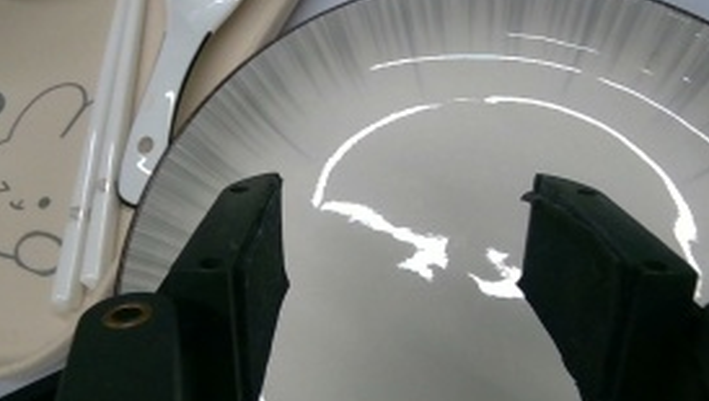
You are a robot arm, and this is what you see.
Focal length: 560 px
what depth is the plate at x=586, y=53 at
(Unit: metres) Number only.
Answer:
0.17
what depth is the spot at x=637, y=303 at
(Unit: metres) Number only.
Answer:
0.07
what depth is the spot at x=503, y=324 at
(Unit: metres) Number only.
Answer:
0.15
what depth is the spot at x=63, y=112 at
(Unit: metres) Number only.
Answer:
0.22
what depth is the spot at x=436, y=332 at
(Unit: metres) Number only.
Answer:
0.15
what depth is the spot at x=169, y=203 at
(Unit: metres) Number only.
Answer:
0.16
